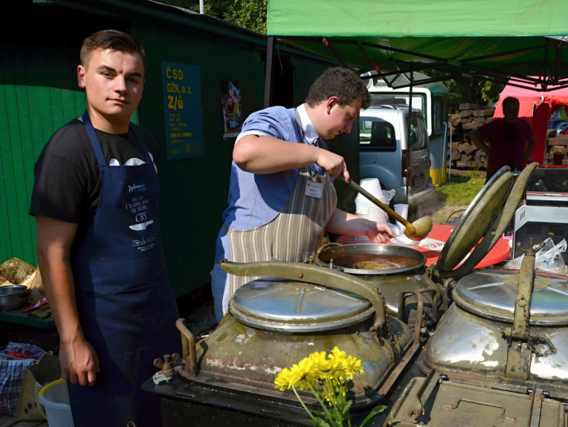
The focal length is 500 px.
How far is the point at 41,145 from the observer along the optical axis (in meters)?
4.52

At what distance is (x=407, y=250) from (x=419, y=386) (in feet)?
2.93

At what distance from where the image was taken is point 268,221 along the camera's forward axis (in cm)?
214

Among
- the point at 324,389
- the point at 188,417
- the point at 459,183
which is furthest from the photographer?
the point at 459,183

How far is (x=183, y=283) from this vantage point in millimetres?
4907

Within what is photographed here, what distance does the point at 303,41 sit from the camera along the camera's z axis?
16.3ft

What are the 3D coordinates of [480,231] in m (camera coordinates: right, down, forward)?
(0.71, 0.06, 1.79)

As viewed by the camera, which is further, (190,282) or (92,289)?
(190,282)

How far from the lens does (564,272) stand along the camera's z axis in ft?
8.09

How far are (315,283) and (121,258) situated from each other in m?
0.74

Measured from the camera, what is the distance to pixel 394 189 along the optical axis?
8580mm

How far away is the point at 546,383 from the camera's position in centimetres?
123

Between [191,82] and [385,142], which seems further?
[385,142]

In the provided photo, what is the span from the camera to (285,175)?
7.01 feet

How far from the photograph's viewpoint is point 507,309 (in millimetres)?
1335

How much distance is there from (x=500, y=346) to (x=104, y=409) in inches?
54.1

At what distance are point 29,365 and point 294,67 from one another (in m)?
4.74

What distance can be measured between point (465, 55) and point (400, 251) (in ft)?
14.7

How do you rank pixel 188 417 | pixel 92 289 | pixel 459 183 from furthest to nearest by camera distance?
1. pixel 459 183
2. pixel 92 289
3. pixel 188 417

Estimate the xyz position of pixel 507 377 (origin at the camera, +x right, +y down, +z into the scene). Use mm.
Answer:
(572, 421, 1269)

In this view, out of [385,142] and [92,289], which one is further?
[385,142]

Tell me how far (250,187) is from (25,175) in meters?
3.35

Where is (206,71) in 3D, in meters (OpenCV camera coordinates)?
(-0.80, -1.47, 5.18)
